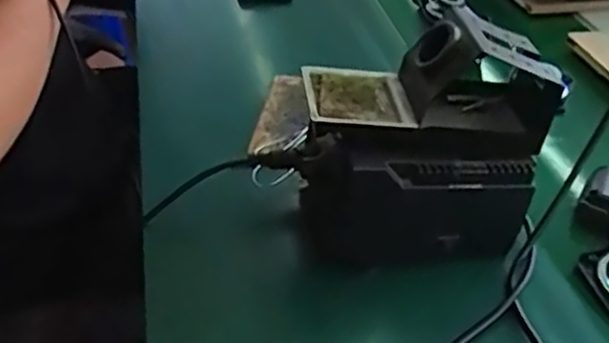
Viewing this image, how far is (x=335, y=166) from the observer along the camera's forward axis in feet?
1.53

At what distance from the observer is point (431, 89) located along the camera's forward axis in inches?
16.70

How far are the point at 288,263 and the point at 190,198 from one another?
0.09 metres

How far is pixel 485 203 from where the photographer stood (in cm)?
45.9

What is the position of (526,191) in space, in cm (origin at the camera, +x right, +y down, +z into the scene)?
(15.4, 1.4, 45.7)

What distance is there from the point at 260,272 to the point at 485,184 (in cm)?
17.4

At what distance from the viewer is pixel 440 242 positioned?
470 millimetres

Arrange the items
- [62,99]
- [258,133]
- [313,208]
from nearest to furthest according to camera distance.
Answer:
1. [313,208]
2. [258,133]
3. [62,99]

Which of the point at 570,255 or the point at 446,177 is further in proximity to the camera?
the point at 570,255

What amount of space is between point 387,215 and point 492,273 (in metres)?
0.09

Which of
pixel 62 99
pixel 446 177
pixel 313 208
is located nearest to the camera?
pixel 446 177

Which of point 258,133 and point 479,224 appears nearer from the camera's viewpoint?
point 479,224

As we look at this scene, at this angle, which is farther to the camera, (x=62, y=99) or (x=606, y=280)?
(x=62, y=99)

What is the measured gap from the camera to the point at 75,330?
28.11 inches

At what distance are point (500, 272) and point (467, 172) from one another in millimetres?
85

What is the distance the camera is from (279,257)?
49.8 centimetres

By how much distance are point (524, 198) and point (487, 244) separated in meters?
0.04

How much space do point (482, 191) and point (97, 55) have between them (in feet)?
2.84

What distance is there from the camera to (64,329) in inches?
27.96

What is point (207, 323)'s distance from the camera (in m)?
0.46

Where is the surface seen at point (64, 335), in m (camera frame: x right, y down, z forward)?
(-0.250, 0.172, 0.711)

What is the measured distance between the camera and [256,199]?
523mm

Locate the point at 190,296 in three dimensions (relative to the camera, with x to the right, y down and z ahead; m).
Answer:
(-0.079, 0.087, 0.470)
